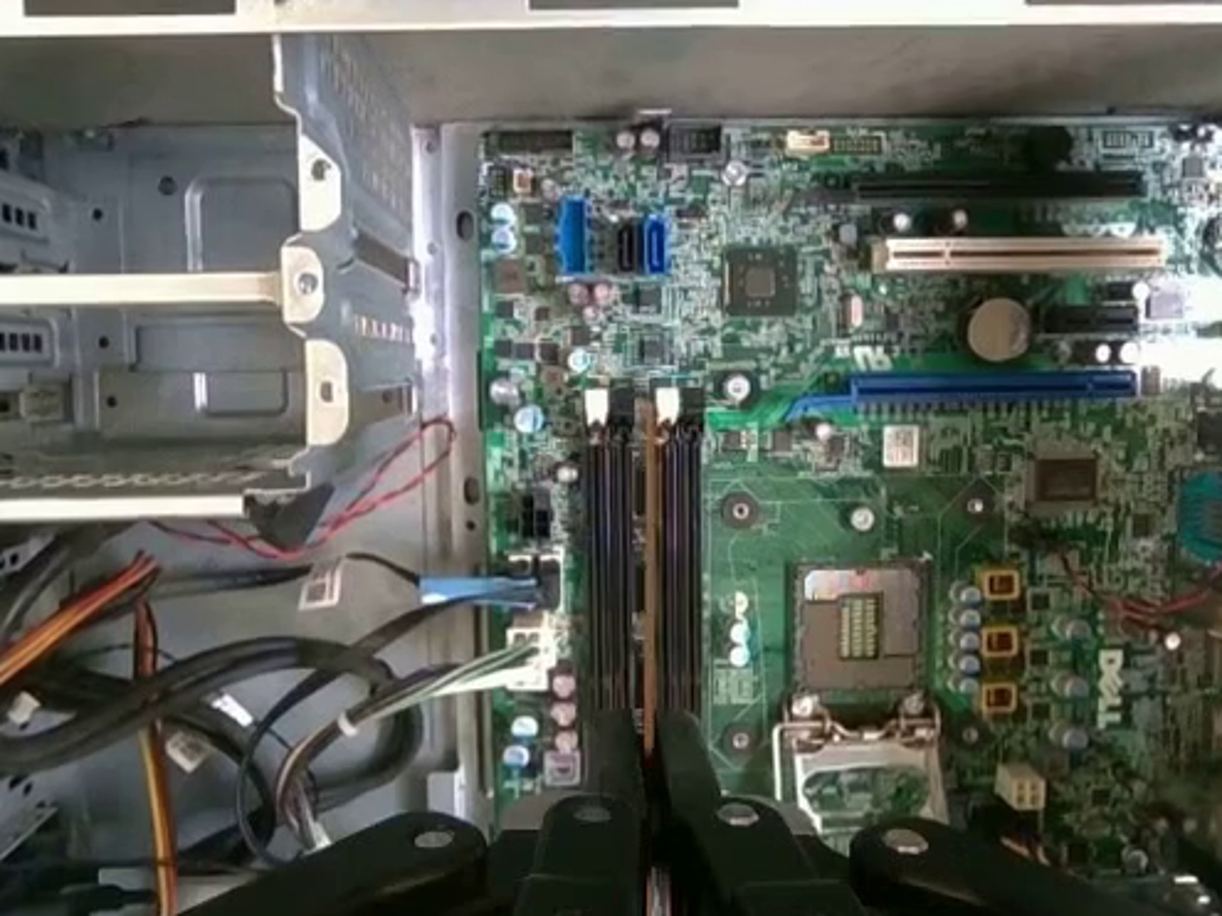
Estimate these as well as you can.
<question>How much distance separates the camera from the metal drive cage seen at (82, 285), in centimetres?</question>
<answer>16.4 cm</answer>
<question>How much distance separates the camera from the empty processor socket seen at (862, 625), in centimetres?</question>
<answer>31.1 cm</answer>
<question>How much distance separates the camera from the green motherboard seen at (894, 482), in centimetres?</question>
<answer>30.9 cm</answer>
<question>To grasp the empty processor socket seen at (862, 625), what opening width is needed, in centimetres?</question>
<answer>4.0 cm</answer>
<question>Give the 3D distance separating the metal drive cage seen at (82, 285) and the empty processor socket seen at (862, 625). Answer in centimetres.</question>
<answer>24.4 cm</answer>
